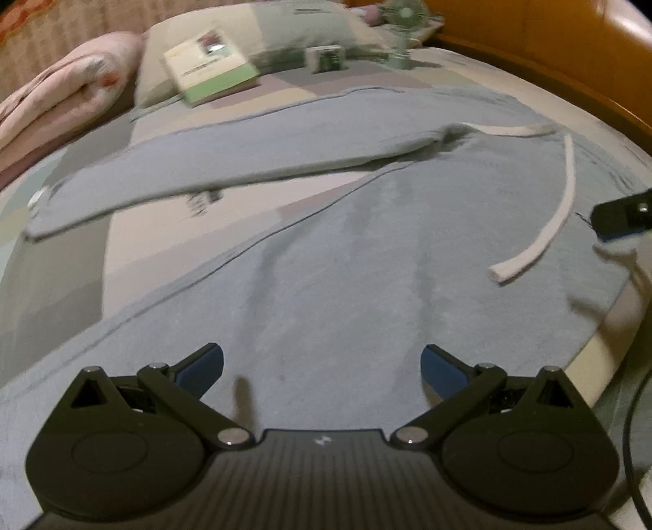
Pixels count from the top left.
The distance between the camera and pixel column 295, row 324 comes out to 18.3 centimetres.
The image puts pixel column 156, row 248 at a depth of 24.2 centimetres.
In this image, the depth of pixel column 191, row 261 is roughly 22.8 centimetres.
Looking through the camera, pixel column 421, row 423 is about 6.4 centimetres away.
Pixel column 184, row 87 is at a depth of 51.7 centimetres.
